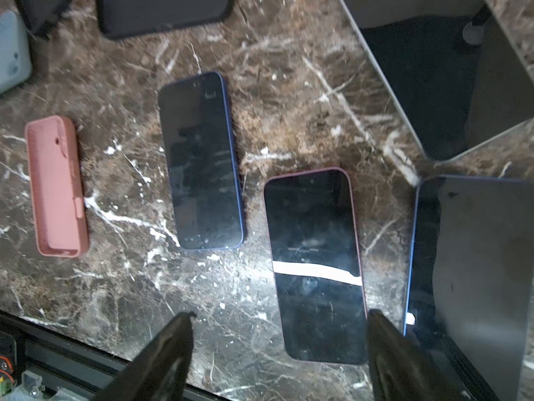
What lateral direction in this image must the dark blue phone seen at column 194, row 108 travel to become aligned with the gripper?
A) right B) left
A
Which horizontal direction must the black phone case seen at column 136, row 8 itself travel to be centred in the picture?
A) right B) left
A
Is 0.4 m of forward travel too little to carry the fingertips to the point where they line up with the dark blue phone?
A) No B) Yes
A
